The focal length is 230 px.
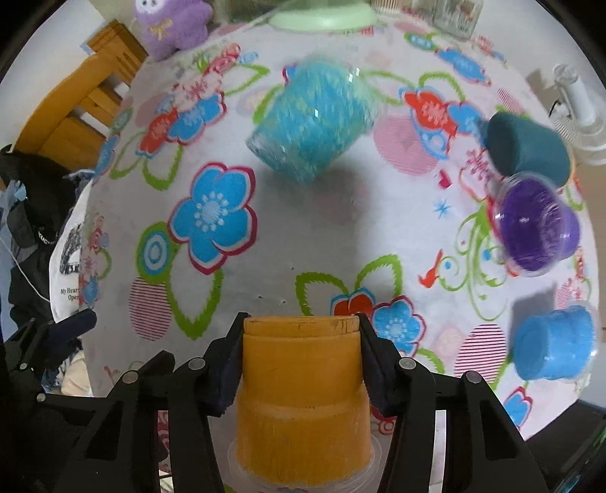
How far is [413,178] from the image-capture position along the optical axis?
6.38 inches

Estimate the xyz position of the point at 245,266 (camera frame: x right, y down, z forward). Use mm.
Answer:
(-41, 5, 169)

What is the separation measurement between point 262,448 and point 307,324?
0.056 metres

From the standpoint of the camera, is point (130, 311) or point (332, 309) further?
point (130, 311)

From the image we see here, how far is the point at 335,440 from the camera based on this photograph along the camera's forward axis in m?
0.070

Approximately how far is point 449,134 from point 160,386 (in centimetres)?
26.9

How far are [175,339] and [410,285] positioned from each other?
0.625 ft

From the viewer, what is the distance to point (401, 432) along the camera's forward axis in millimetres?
45

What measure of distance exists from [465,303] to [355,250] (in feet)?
0.320

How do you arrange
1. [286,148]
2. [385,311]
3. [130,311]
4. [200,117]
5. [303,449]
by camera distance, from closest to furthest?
[303,449] < [286,148] < [385,311] < [130,311] < [200,117]

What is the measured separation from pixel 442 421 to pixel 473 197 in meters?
0.189

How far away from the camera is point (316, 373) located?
0.077 meters

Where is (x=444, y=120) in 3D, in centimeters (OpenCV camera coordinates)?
(13.9, -13.5, 16.5)

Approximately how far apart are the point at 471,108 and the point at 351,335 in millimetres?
269

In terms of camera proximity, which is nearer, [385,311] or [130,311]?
[385,311]

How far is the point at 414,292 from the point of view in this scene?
0.496ft

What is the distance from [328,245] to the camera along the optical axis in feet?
0.537

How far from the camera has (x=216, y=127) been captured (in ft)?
0.635

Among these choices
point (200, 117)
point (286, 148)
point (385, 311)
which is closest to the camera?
point (286, 148)

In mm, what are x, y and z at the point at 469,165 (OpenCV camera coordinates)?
(151, -84, 157)

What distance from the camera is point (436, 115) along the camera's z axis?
167mm

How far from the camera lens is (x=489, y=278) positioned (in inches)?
5.63
